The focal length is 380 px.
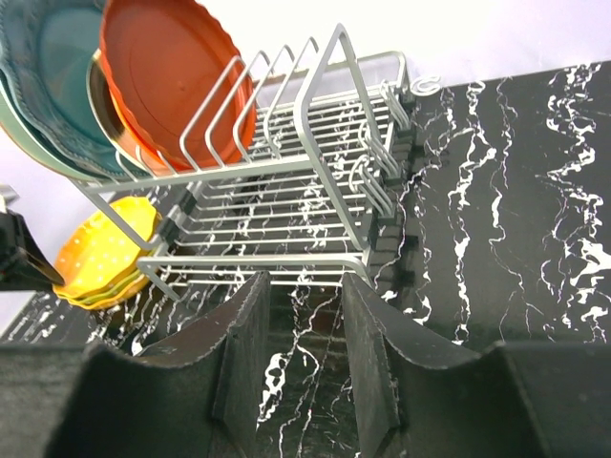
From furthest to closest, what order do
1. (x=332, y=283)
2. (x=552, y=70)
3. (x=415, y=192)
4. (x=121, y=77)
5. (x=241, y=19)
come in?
(x=241, y=19)
(x=552, y=70)
(x=415, y=192)
(x=332, y=283)
(x=121, y=77)

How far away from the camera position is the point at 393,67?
0.630 meters

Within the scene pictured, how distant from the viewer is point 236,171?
1.036ft

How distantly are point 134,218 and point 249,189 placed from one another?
0.662 feet

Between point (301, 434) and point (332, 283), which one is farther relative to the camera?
point (332, 283)

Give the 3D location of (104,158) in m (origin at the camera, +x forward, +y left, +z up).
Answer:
(0.356, 0.196, 0.071)

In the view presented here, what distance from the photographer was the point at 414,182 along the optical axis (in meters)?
0.520

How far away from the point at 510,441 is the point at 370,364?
0.051m

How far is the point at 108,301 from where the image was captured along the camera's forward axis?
0.558m

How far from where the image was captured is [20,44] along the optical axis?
300 mm

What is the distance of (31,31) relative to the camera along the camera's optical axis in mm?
312

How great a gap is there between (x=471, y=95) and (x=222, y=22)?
44.4cm

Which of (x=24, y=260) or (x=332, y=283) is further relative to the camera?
(x=24, y=260)

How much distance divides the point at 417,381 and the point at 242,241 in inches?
20.84

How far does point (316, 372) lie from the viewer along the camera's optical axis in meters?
0.392

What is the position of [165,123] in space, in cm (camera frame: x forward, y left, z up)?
(34.3, 13.2, 10.1)

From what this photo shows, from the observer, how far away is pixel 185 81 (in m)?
0.367
